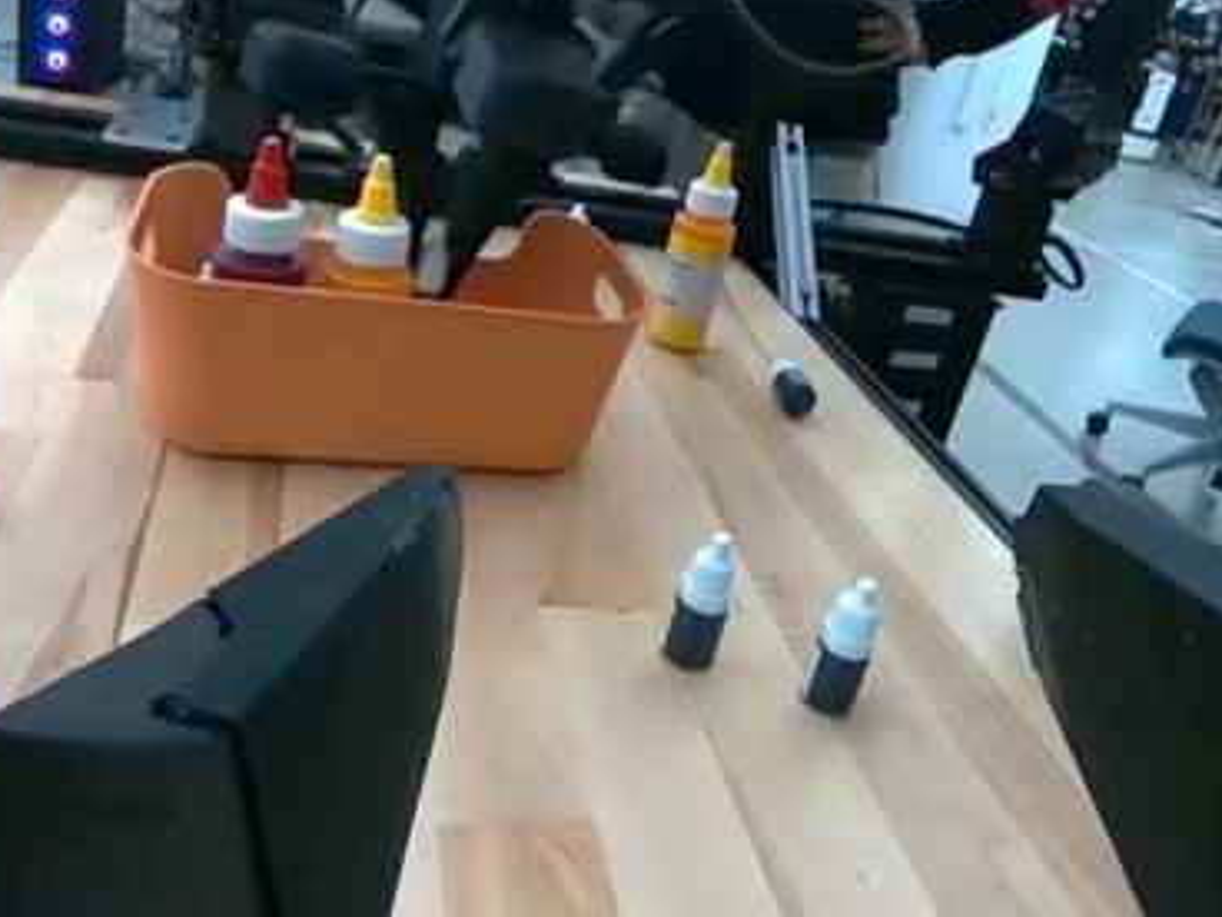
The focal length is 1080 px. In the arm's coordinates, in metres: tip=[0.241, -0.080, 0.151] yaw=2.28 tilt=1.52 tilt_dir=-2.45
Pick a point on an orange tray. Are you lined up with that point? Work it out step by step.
Orange tray: at (293, 373)
Where the gripper would land if lowered vertically: below the image
Offset right in the image ≈ -0.119 m
Offset up in the image ≈ 0.282 m
Image right, in the arm's axes = (cos(yaw), sin(yaw)) = (cos(2.28), sin(2.28)) = (-0.651, 0.759)
Image up, in the arm's axes = (-sin(yaw), cos(yaw)) = (-0.759, -0.651)
Move = offset right · image right + offset up · image up = -0.119 · (-0.651, 0.759) + 0.282 · (-0.759, -0.651) = (-0.137, -0.274) m
Goal = tip + move = (0.241, -0.080) + (-0.137, -0.274) = (0.104, -0.354) m
Distance to move = √((-0.137)² + (-0.274)²) = 0.306 m
Lined up (within 0.02 m)? 0.306 ≥ 0.02, so no
